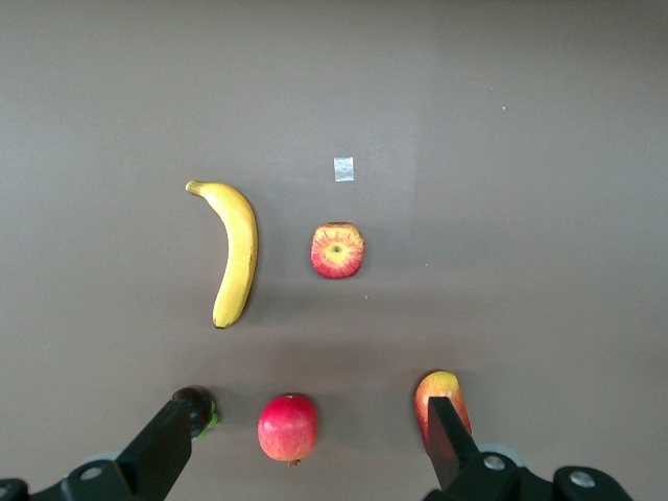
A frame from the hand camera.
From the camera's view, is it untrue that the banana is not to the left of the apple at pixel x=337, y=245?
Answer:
yes
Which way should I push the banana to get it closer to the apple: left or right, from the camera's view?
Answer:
right
